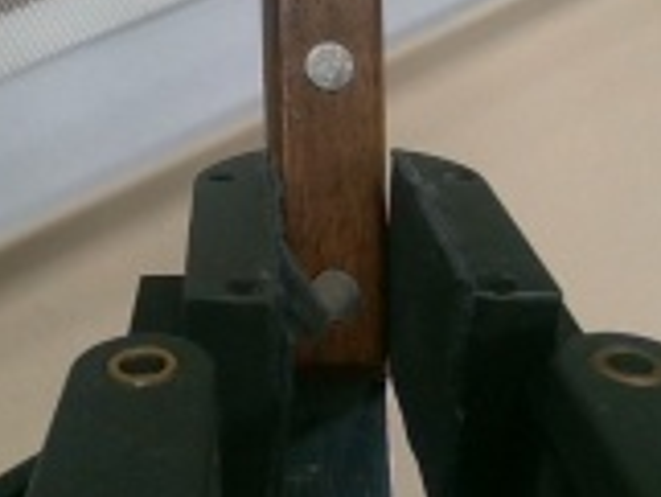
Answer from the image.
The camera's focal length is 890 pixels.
Estimate how far pixel (634,129) lies from pixel (609,2) in the physical scene.
3.7 cm
Looking at this photo, is pixel (412,141) or pixel (104,277) farther from where the picture was taken?
pixel (412,141)
Can you tell me whether pixel (609,2) or pixel (215,133) is closer to the camera?
pixel (215,133)
Distance of pixel (634,129) from the lens?
22.2 cm
Looking at this photo, what's the depth of pixel (630,256)?
20.8 cm
Distance, pixel (104,277) to pixel (630,256)?
11.7 cm
please estimate depth for pixel (461,100)
21.2 cm
